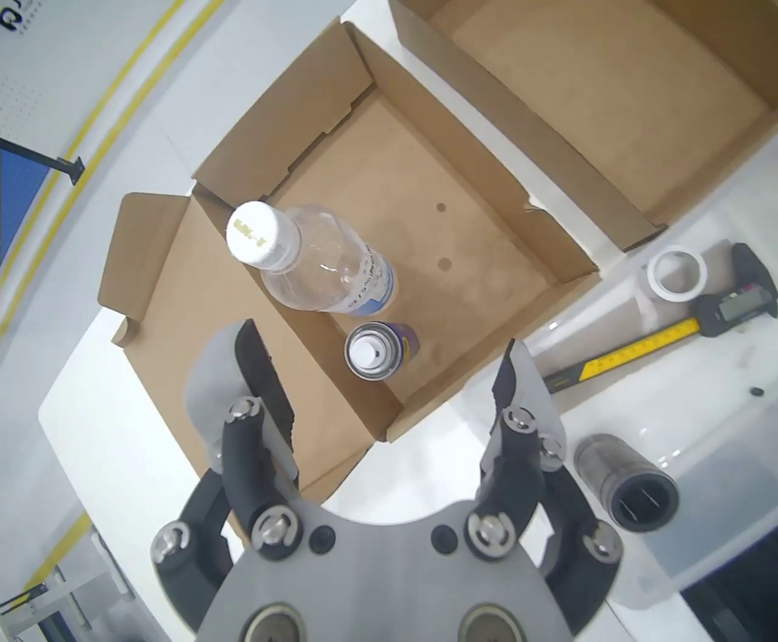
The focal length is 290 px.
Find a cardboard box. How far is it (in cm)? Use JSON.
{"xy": [425, 182], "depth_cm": 29.4}
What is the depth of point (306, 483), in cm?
28.8
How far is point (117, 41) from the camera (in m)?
1.343
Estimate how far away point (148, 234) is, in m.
0.300
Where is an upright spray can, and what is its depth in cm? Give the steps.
Pixel: (374, 360)
Endpoints: (360, 325), (398, 369)
Size in pixels = sqrt((398 - 360)**2 + (369 - 325)**2) = 58 px
Physical size ~ 4.2 cm
Depth = focal length * physical size / size in pixels = 290 * 4.2 / 58 = 21.0 cm
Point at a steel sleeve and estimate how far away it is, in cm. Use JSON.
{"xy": [626, 483], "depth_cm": 19.5}
